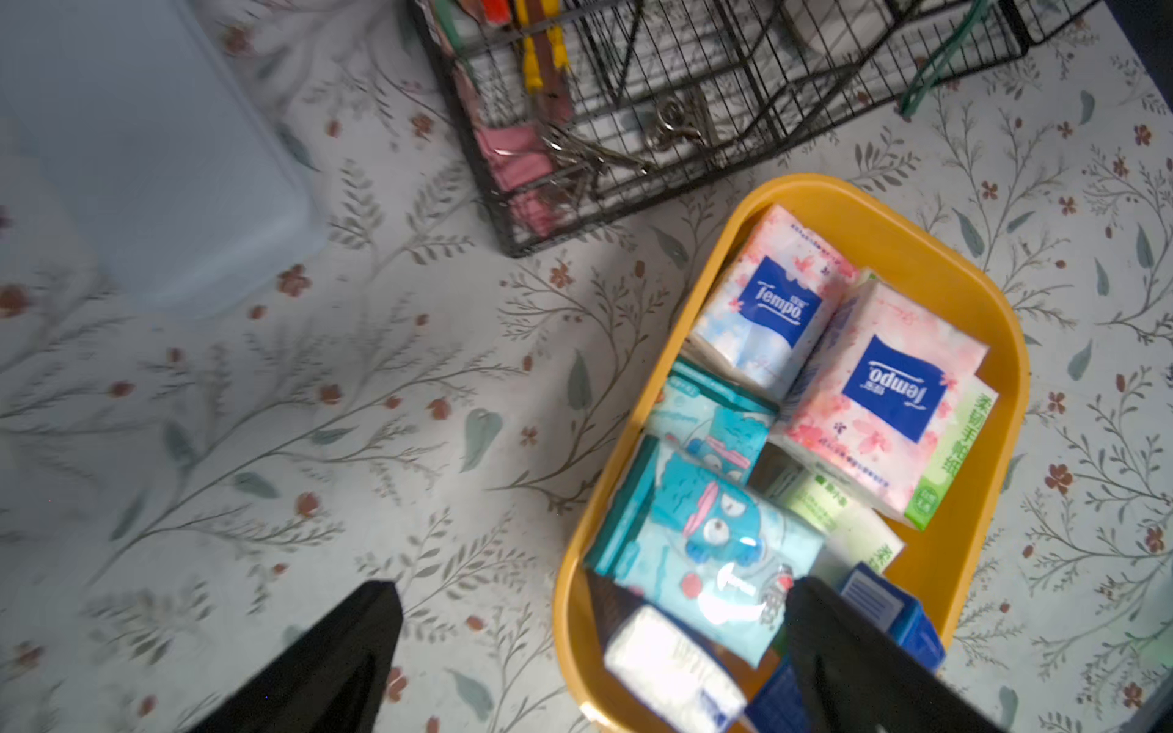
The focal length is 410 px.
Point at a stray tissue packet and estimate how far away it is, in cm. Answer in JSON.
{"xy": [706, 416], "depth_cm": 17.9}
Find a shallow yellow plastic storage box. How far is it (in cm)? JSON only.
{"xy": [869, 233], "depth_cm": 20.2}
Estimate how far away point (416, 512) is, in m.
0.214
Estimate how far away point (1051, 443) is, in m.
0.266
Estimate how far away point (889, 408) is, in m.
0.163
